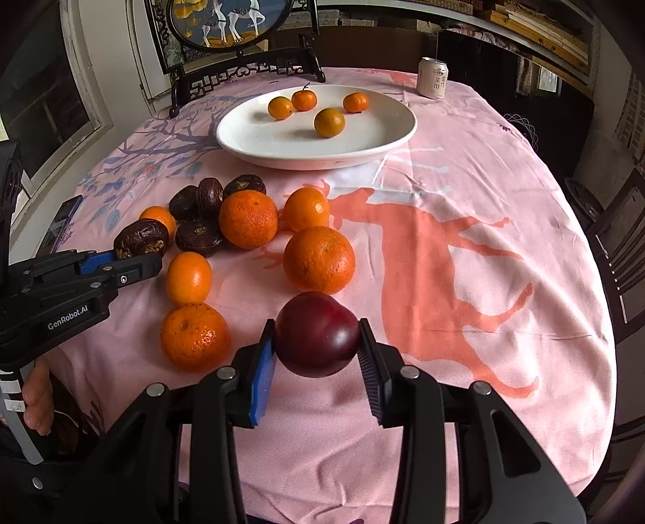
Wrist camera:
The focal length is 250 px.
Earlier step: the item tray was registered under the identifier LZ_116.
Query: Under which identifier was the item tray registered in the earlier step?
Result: The item tray was registered under the identifier LZ_116.
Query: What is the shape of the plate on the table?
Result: The plate appears oval in the image.
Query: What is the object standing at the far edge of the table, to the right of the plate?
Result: A drink can
Query: What's the depth of the dark red plum at [317, 335] in this frame in centimetres?
Result: 9.8
Query: How far apart, point to point, are the surface at [312, 52] and the surface at [277, 185] in centimetres?
Result: 48.1
Query: What's the depth of the dark carved stand at [242, 73] in this frame in centimetres?
Result: 47.0
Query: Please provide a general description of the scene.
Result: A black gripper is positioned around a dark red, plum-like fruit above a table covered with a pink patterned cloth. Orange citrus fruits and dark brown, wrinkled date-like fruits lie on the cloth, and a plate holding several small orange and yellowish fruits stands behind them. A can and a decorative piece on a carved stand are also visible toward the far side of the table.
Query: Estimate how far the dark carved stand at [242, 73] lies from the drink can at [432, 77] in the physical scene. (Unit: centimetres)
Result: 45.1
